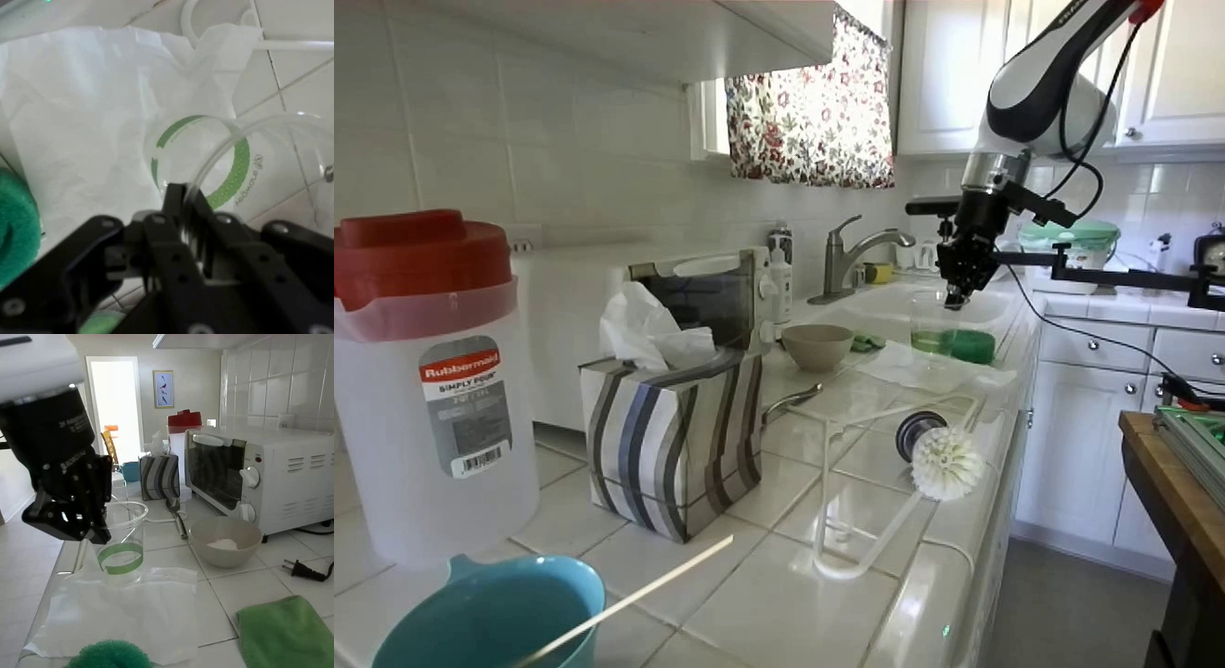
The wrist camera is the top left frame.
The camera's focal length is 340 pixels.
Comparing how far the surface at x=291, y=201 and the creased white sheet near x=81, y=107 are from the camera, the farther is the surface at x=291, y=201.
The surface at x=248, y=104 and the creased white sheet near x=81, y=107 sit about 14 centimeters from each other.
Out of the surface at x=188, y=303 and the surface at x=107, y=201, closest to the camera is the surface at x=188, y=303.
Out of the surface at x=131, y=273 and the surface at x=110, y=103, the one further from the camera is the surface at x=110, y=103.
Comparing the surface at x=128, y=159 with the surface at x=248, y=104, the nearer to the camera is the surface at x=128, y=159.
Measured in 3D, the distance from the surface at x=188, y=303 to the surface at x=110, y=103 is 19 centimeters.
